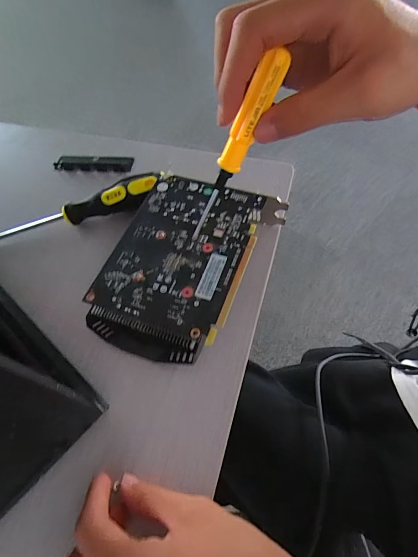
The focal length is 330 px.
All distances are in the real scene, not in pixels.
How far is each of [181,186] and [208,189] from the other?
0.026 metres

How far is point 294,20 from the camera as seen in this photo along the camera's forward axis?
0.156 m

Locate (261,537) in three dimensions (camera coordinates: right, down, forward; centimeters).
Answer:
(2.8, 13.9, 17.5)

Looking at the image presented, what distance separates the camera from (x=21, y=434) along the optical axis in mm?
208

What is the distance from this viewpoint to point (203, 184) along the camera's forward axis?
303 mm

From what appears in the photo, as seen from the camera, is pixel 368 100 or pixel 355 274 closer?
pixel 368 100

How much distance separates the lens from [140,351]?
265mm

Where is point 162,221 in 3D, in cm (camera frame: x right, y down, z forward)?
(-4.2, -5.1, 29.0)

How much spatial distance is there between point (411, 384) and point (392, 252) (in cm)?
98.4

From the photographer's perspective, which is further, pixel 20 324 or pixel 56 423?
pixel 20 324

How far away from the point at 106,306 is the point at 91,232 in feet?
0.378

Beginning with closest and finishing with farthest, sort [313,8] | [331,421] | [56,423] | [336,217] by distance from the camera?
[313,8] → [56,423] → [331,421] → [336,217]

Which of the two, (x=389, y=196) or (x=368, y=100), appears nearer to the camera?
(x=368, y=100)

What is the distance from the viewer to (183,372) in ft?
0.831

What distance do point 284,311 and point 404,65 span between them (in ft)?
3.219

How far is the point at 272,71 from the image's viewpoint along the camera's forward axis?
172 millimetres

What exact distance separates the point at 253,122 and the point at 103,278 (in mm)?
160

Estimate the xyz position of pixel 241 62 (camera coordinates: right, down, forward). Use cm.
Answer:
(1.6, -10.9, 16.4)

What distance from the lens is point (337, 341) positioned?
104.1 centimetres

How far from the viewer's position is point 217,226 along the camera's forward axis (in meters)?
0.281

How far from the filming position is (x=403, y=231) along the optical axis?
1.248 m

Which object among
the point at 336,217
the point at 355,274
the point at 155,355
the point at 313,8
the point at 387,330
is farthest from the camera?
the point at 336,217
